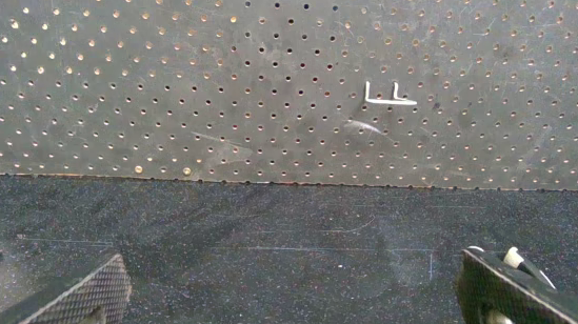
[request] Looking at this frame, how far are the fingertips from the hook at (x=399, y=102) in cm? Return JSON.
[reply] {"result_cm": 28}
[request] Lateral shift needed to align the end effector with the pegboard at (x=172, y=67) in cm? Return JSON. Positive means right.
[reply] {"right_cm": -12}
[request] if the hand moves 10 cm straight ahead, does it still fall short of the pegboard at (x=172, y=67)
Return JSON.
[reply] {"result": true}
